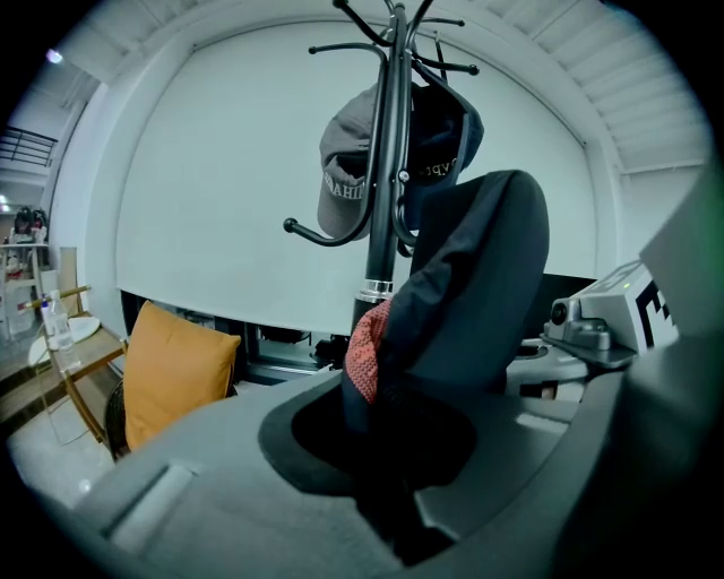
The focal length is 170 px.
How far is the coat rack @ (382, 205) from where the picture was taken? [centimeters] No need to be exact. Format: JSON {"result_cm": 17}
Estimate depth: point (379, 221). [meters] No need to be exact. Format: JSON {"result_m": 0.17}
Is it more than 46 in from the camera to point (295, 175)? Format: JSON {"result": false}
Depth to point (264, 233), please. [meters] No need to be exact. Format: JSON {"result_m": 0.52}
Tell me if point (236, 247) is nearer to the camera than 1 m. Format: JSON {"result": true}
